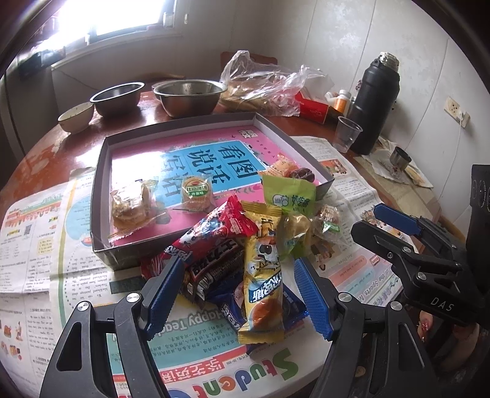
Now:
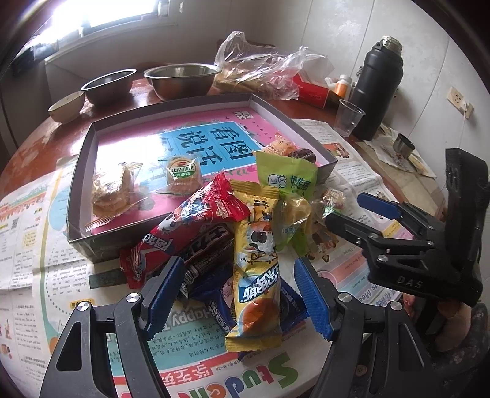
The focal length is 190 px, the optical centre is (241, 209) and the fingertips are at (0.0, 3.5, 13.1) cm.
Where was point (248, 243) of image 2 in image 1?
[256, 254]
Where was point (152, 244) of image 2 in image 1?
[174, 255]
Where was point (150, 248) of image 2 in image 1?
[171, 258]
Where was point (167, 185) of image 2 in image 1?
[182, 203]
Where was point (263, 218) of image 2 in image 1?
[268, 234]
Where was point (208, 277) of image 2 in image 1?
[220, 283]
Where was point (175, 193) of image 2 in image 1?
[190, 210]
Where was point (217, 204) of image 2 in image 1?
[231, 222]
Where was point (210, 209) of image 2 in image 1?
[225, 226]
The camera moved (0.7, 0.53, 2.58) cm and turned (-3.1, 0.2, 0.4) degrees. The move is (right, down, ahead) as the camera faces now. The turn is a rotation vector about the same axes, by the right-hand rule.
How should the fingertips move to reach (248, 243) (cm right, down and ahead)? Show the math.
Match in image 1: (256, 254)
Lens distortion: small
Corrected for the turn = (256, 254) rotated by (3.1, -0.2, -0.4) degrees = (255, 243)
Parallax in x = 255 - 248 = 7 px, too small to triangulate
Depth ≈ 11.4 cm
Right of the camera = (x - centre x) * depth / focal length = (248 - 241) * 11.4 / 190 = 0.4 cm
Down from the camera = (y - centre y) * depth / focal length = (243 - 209) * 11.4 / 190 = 2.0 cm
From the fingertips = (right, down, depth) - fingertips = (0.4, 2.0, 11.4) - (0.0, 3.5, 13.1) = (0.4, -1.5, -1.7) cm
Between the fingers? no
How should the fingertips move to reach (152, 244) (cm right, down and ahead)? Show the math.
Match in image 1: (174, 255)
Lens distortion: too large to triangulate
Depth ≈ 12.2 cm
Right of the camera ≈ -6.2 cm
Down from the camera ≈ 2.5 cm
From the fingertips = (right, down, depth) - fingertips = (-6.2, 2.5, 12.2) - (0.0, 3.5, 13.1) = (-6.2, -1.0, -0.9) cm
Between the fingers? no
